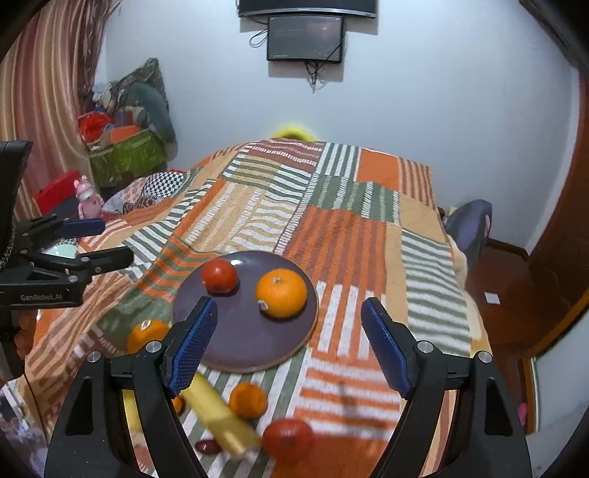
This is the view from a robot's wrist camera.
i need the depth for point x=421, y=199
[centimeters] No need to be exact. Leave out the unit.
50
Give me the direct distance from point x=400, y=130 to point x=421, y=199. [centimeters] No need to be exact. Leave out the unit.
82
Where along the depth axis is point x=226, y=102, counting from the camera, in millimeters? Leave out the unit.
1174
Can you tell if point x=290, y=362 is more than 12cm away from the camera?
Yes.
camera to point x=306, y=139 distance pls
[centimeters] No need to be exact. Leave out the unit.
122
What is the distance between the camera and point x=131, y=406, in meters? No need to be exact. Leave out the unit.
0.14
